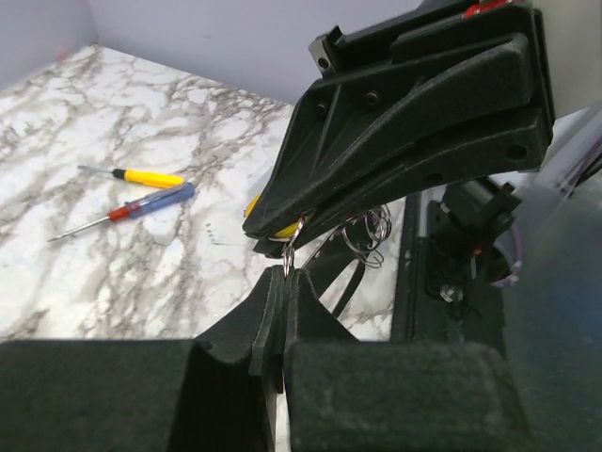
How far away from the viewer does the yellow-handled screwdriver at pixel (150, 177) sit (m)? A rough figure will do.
Approximately 0.53 meters

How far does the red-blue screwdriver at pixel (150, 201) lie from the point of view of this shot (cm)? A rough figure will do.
Approximately 50 centimeters

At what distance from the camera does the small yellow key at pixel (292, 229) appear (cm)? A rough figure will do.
Approximately 16 centimeters

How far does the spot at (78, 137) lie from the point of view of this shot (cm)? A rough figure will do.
Approximately 58 centimeters

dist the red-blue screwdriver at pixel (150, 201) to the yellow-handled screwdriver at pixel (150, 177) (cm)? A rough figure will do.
Approximately 5 centimeters

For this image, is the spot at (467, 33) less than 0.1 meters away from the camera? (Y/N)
N

